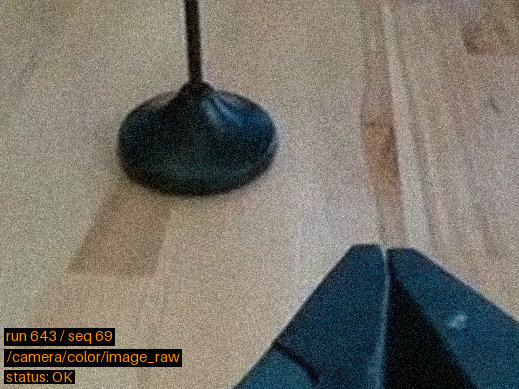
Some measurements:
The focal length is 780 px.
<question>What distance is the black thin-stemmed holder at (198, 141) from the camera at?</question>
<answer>32.8 cm.</answer>
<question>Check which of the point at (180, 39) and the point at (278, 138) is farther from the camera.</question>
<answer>The point at (180, 39).</answer>
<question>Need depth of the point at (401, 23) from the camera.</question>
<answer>44.0 cm.</answer>
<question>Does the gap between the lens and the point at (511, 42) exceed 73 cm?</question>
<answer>No.</answer>
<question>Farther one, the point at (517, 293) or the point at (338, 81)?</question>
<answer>The point at (338, 81).</answer>
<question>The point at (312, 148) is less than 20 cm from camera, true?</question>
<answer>No.</answer>
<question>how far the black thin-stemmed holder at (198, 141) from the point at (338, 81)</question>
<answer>9.8 cm.</answer>
